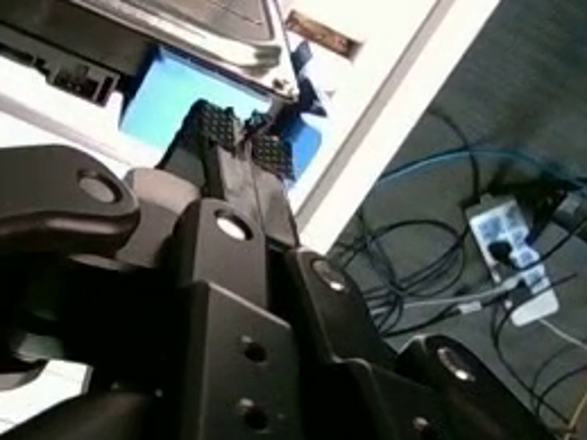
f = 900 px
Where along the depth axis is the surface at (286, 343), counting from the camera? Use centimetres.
10.0 centimeters

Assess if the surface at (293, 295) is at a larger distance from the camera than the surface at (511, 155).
nope

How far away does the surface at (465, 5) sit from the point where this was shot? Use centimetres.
34.4 centimeters

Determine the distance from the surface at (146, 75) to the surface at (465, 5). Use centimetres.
19.5 centimeters

